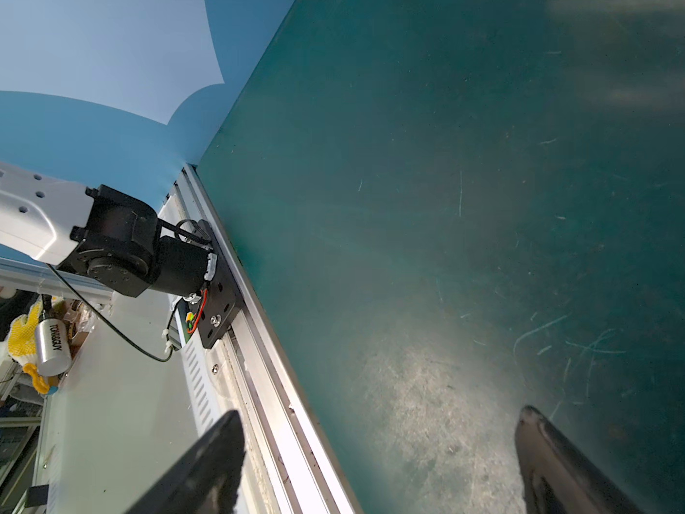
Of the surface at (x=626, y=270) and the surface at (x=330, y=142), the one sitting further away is the surface at (x=330, y=142).
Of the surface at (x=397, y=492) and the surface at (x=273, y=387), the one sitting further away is the surface at (x=273, y=387).
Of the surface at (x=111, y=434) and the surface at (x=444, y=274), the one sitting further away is the surface at (x=111, y=434).
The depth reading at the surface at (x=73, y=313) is 76.9 cm.
